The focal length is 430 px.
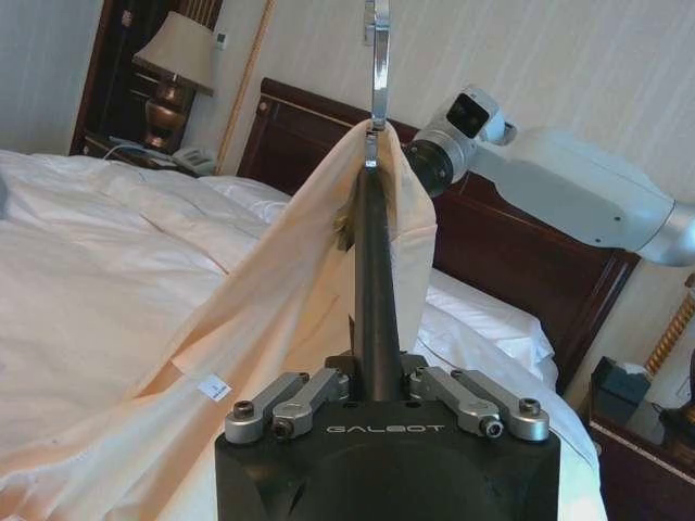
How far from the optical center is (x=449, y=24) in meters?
1.865

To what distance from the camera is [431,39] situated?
6.247 ft

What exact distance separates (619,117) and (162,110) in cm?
221.1

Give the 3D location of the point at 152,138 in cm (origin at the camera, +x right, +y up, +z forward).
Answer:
(-113.8, 73.0, 244.5)

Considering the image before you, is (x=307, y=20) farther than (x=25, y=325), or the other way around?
(x=307, y=20)

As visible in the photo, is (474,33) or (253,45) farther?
(253,45)

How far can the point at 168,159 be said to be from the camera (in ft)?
7.525

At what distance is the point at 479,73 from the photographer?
5.927 feet

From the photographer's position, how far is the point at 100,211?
43.53 inches

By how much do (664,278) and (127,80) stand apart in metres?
3.634

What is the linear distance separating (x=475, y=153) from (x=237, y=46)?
7.846ft

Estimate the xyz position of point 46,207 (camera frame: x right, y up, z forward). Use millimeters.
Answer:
(-733, 138, 1019)

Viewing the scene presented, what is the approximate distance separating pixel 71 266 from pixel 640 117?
5.958 ft

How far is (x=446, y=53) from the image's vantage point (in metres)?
1.872

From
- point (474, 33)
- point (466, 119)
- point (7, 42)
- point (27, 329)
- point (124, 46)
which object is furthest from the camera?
point (124, 46)

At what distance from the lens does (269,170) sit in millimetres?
2301

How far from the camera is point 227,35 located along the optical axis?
2492 mm

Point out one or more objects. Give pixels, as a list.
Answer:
- hanger (380, 76)
- cream fabric (273, 272)
